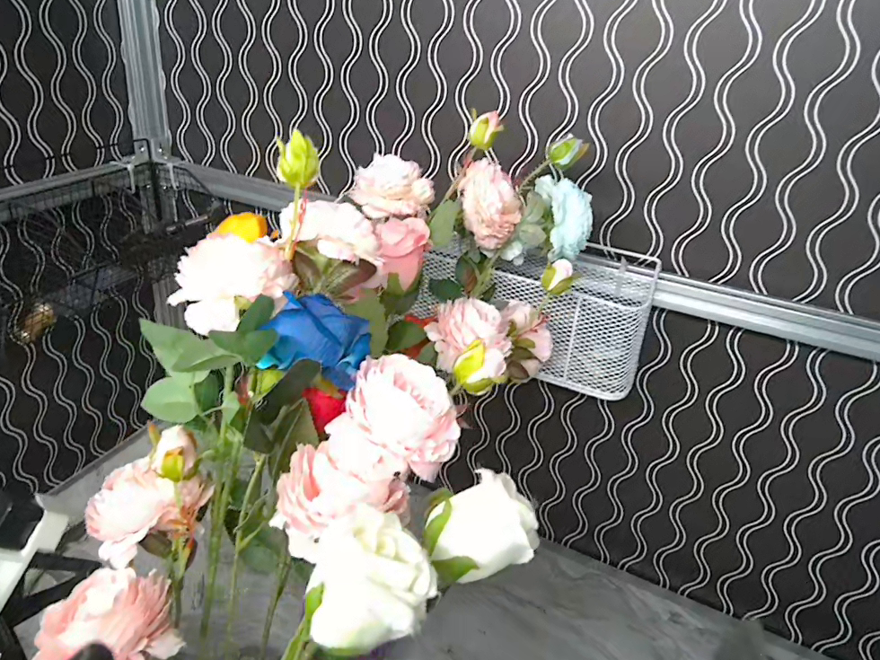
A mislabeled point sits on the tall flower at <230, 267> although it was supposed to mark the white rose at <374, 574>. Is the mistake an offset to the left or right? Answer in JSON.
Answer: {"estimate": "left"}
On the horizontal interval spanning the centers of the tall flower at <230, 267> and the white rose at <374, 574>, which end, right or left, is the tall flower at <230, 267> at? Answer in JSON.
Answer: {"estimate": "left"}
